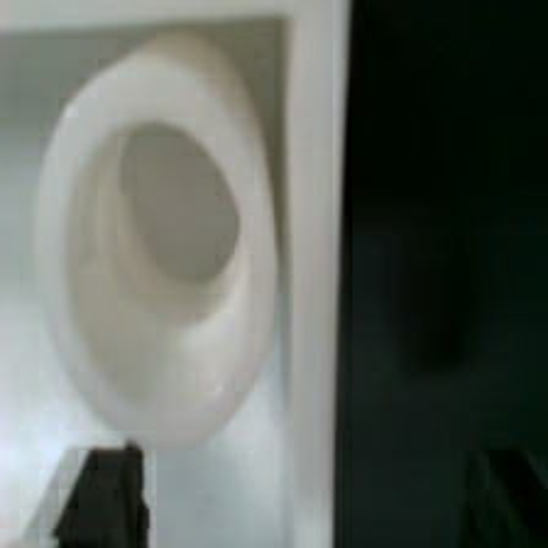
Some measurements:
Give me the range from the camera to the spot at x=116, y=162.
About 76 mm.
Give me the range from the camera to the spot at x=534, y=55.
About 79 mm.
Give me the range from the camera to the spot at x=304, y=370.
About 66 mm.
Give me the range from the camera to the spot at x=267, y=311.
About 64 mm.
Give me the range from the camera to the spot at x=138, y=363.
About 71 mm.
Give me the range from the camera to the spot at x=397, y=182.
About 84 mm.
